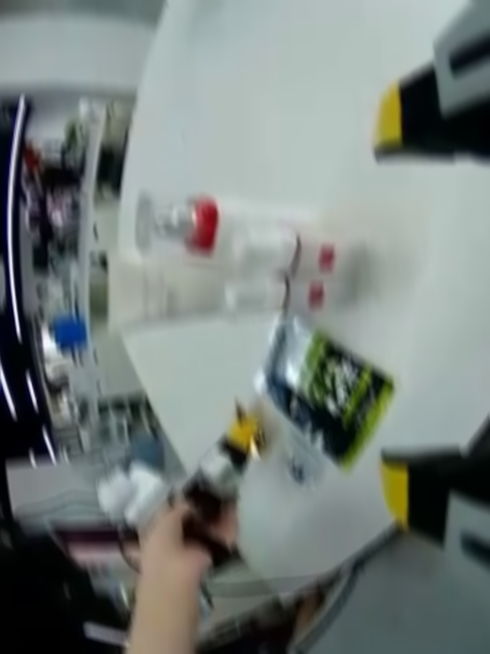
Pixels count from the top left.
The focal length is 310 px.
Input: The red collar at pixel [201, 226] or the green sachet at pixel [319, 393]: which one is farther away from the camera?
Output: green sachet
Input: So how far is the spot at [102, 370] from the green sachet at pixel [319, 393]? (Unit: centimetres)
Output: 281.9
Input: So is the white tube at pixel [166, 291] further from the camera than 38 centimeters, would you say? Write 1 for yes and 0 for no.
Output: 0
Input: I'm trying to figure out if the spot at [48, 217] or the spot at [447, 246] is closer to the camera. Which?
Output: spot at [447, 246]
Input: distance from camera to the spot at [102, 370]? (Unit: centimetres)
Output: 268.0
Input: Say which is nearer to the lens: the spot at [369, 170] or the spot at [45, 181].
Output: spot at [369, 170]
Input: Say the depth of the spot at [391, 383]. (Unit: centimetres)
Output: 22.6
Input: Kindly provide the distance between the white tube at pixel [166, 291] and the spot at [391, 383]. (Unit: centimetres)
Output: 19.1
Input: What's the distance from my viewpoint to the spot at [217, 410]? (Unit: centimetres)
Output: 49.4
